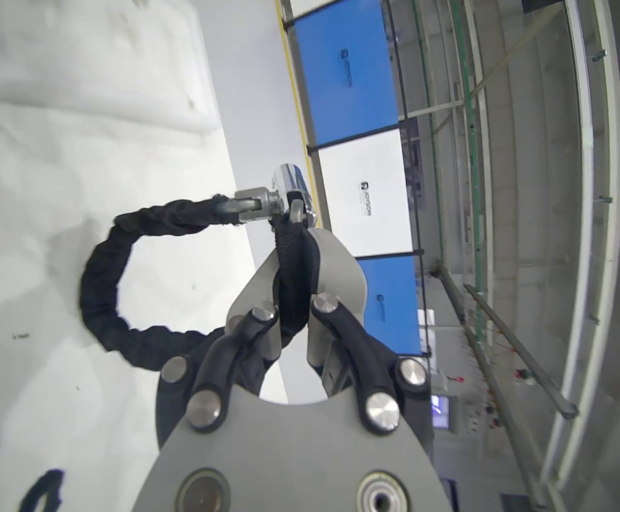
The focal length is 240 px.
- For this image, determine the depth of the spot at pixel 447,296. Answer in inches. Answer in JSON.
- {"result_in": 192.8}
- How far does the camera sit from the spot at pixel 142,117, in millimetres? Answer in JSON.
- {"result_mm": 291}
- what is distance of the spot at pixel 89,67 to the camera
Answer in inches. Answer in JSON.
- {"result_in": 8.2}
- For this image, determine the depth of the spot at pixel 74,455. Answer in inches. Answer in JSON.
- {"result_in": 8.3}
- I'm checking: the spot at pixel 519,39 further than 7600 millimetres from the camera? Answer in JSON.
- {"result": false}
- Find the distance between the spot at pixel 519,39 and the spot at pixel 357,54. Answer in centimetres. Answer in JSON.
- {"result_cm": 289.8}
